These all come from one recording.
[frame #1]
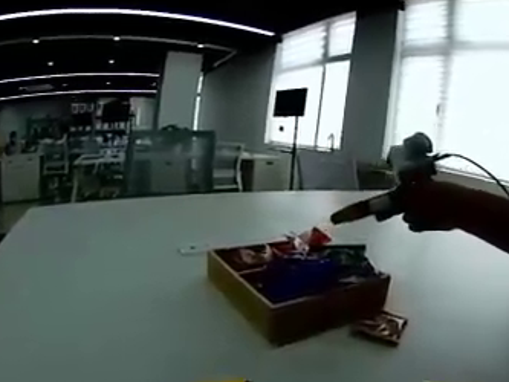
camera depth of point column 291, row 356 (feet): 1.0
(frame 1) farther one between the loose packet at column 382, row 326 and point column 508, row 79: point column 508, row 79
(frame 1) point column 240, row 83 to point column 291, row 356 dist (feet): 18.8
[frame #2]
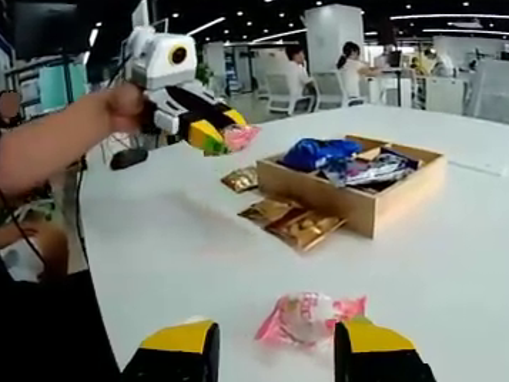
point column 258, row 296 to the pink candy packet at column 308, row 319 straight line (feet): 0.2
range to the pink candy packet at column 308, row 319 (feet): 0.6
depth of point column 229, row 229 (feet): 1.1
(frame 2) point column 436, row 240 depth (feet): 0.9
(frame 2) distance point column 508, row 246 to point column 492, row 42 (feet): 21.0
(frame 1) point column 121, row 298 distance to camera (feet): 1.4
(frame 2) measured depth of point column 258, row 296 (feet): 0.8
